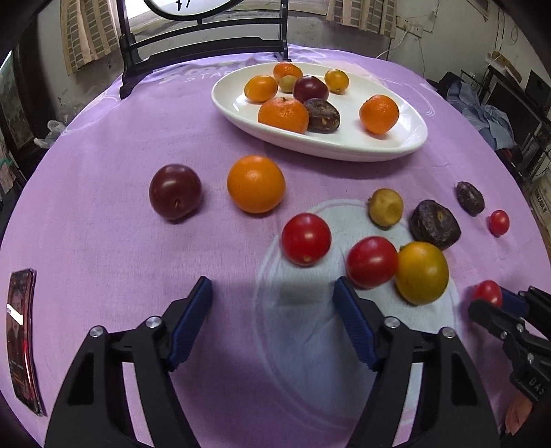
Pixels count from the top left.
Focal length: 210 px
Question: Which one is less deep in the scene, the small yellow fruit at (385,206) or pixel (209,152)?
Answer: The small yellow fruit at (385,206) is closest.

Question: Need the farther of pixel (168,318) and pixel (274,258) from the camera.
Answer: It would be pixel (274,258).

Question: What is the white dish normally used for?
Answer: It is normally used for holding or serving food.

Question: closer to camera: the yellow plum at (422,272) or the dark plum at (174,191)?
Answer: Going with the yellow plum.

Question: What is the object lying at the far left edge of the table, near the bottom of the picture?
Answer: A dark mobile phone

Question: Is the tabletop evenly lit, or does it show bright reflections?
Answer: It shows some bright, pale reflections, mostly around the middle and right.

